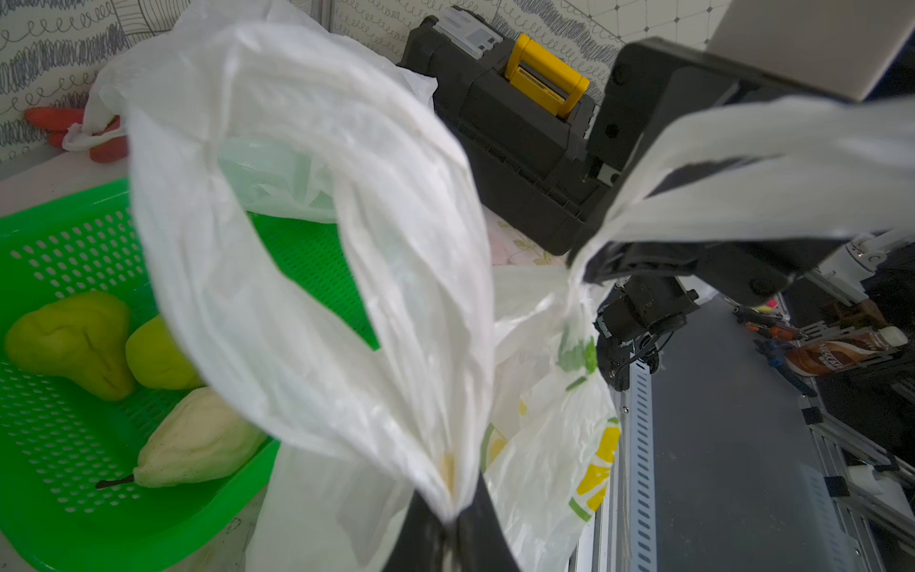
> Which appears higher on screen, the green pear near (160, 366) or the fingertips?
the green pear near (160, 366)
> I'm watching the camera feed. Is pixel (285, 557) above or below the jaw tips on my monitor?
below
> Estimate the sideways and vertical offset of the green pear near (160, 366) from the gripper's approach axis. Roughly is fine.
23 centimeters left, 9 centimeters down
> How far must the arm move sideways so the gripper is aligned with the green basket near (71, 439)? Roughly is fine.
28 centimeters left
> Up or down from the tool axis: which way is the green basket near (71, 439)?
down
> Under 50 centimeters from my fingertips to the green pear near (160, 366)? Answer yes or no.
yes
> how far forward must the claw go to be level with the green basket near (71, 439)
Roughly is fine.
approx. 10 centimeters
